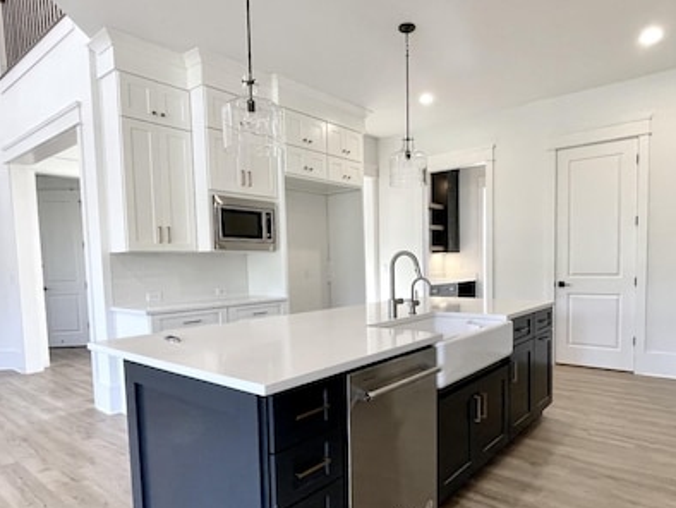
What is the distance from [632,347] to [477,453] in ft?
9.66

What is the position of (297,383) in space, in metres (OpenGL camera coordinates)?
(-0.11, -0.36, -1.26)

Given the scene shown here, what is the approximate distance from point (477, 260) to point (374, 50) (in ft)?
12.9

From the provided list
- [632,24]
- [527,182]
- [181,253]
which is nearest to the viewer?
[632,24]

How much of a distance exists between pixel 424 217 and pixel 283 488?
502 centimetres

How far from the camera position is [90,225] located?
12.7 feet

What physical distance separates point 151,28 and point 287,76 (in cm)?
122

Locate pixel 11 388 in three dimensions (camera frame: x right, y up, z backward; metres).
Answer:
(-3.18, -1.35, -4.76)

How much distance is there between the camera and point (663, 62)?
157 inches

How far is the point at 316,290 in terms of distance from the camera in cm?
559

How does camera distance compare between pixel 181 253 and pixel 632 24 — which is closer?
pixel 632 24

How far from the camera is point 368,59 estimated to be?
410 centimetres

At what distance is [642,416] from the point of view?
310 centimetres

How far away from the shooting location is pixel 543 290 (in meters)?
4.85

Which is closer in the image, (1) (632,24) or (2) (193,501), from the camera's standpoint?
(2) (193,501)

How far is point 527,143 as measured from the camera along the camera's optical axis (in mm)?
5034

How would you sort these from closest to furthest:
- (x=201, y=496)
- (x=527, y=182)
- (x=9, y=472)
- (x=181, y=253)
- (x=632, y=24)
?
(x=201, y=496) < (x=9, y=472) < (x=632, y=24) < (x=181, y=253) < (x=527, y=182)

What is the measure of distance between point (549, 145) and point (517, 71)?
100cm

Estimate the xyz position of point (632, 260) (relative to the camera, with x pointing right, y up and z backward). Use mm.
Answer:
(2852, -67, -4271)

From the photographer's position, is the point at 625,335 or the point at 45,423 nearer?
the point at 45,423

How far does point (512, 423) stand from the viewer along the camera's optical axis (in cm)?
255

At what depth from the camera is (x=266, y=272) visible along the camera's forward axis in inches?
184

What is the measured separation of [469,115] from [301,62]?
2220 millimetres
